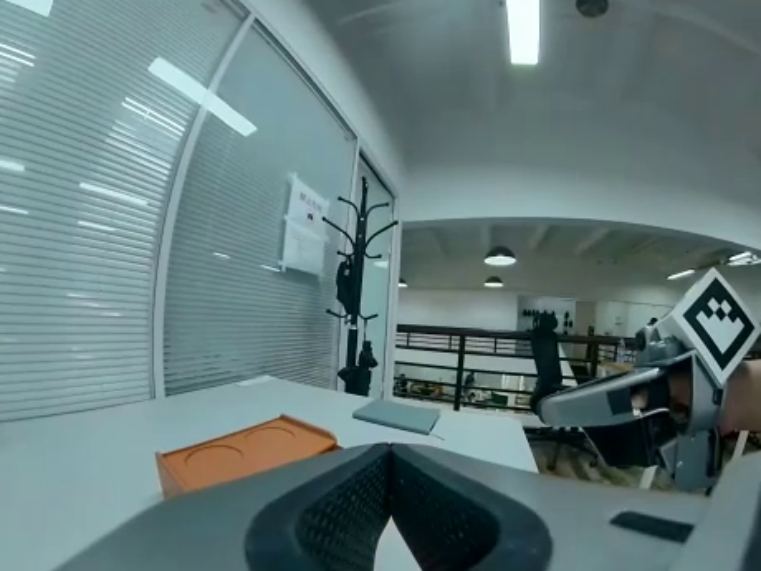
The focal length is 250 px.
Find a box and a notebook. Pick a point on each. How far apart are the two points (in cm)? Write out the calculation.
Box: at (245, 451), depth ≈ 33.5 cm
Notebook: at (399, 417), depth ≈ 67.0 cm
Offset in the image plane ≈ 26.2 cm
Depth offset = 67.0 - 33.5 = 33.5 cm
Distance = sqrt(offset in the image plane^2 + depth offset^2) = sqrt(26.2^2 + 33.5^2) = 42.5 cm
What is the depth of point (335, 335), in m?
1.594
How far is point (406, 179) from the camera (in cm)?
273.2
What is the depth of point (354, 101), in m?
1.575
